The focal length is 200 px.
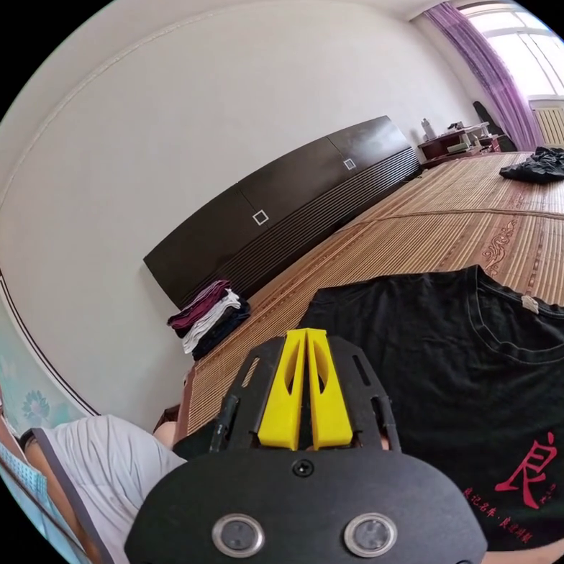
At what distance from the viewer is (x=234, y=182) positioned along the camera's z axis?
1.392 m

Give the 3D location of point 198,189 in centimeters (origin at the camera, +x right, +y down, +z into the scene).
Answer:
(-60.9, -67.3, 135.8)

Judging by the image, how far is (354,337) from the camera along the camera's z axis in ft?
1.319

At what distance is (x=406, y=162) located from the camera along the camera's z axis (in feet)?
5.012

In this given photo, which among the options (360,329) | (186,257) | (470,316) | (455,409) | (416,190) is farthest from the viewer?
(186,257)

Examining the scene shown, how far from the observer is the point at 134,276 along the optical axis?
4.474 feet

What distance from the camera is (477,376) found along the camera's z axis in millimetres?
165

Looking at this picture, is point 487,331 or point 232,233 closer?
point 487,331

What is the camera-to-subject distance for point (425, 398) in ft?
0.649

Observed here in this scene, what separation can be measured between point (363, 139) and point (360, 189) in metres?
0.508

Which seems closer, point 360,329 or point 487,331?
point 487,331

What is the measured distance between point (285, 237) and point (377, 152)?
1.142 meters

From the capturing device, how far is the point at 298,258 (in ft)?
4.777

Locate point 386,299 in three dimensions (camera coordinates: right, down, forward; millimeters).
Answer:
(239, 37, 426)

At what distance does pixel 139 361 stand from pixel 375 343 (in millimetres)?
1868

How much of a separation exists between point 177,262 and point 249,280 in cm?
53.6

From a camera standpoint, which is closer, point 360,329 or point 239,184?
point 360,329

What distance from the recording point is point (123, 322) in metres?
1.390

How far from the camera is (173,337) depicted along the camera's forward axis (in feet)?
4.836

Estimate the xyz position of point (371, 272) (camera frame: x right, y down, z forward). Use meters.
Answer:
(0.268, -0.033, 0.576)

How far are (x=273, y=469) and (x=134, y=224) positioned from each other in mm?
1761

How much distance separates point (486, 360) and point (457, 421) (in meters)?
0.097

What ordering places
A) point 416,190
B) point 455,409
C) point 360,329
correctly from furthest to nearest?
point 416,190 > point 360,329 > point 455,409
